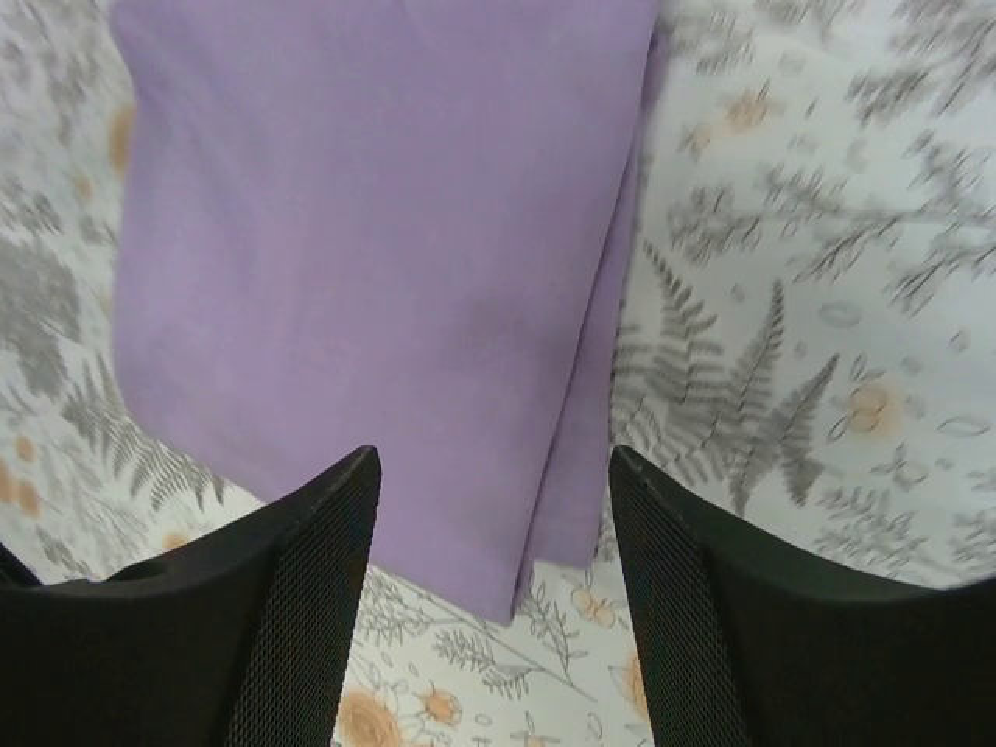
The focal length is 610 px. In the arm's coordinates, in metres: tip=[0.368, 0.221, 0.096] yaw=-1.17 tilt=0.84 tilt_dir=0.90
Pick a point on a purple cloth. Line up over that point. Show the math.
Purple cloth: pixel (371, 195)
Where the gripper would land: (601, 403)
Offset right in the image ≈ -0.100 m
Offset up in the image ≈ 0.078 m
Image right, in the arm's axes = (cos(yaw), sin(yaw)) = (cos(-1.17), sin(-1.17)) = (0.390, -0.921)
Image up, in the arm's axes = (-sin(yaw), cos(yaw)) = (0.921, 0.390)
Move = offset right * image right + offset up * image up = -0.100 * (0.390, -0.921) + 0.078 * (0.921, 0.390) = (0.033, 0.123) m
New position = tip + move = (0.368, 0.221) + (0.033, 0.123) = (0.401, 0.344) m
Distance to move = sqrt(0.033^2 + 0.123^2) = 0.127 m
Lined up already (within 0.02 m)? 0.127 >= 0.02, so no
